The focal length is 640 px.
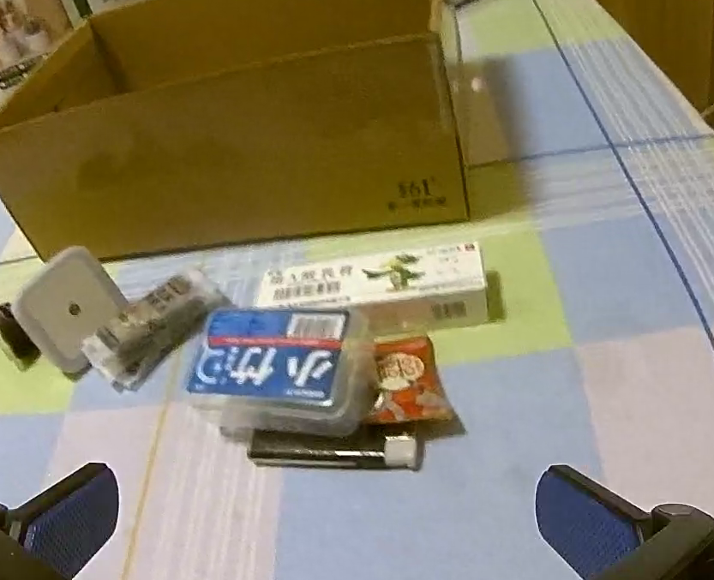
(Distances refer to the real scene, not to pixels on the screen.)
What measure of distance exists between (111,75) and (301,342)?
0.425m

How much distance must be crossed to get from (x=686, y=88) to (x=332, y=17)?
65.7cm

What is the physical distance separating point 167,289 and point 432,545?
0.753 ft

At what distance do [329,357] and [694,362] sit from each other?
0.602 ft

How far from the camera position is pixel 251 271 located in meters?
0.421

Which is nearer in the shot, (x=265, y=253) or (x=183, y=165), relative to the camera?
(x=183, y=165)

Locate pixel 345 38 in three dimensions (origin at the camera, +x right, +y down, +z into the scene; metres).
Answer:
(-0.009, -0.223, 0.537)

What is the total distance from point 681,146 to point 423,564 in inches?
13.60

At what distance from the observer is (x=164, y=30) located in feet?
1.782

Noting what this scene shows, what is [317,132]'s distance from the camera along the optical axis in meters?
0.367

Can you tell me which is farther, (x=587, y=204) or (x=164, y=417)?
(x=587, y=204)

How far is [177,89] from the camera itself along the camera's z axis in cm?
35.2

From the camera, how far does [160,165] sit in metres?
0.395

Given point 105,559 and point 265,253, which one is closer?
point 105,559

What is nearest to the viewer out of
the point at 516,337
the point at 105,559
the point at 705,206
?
the point at 105,559

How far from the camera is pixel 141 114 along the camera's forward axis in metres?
0.367

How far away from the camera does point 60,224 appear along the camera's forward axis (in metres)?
0.443

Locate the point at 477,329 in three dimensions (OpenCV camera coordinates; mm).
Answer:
(65, 21, 340)

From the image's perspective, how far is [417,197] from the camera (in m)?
0.396

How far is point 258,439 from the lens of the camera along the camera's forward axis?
306 mm

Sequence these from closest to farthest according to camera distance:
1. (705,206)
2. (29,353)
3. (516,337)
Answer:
(516,337) < (705,206) < (29,353)

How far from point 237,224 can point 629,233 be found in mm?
256

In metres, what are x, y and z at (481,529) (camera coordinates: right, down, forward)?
(0.054, 0.102, 0.259)
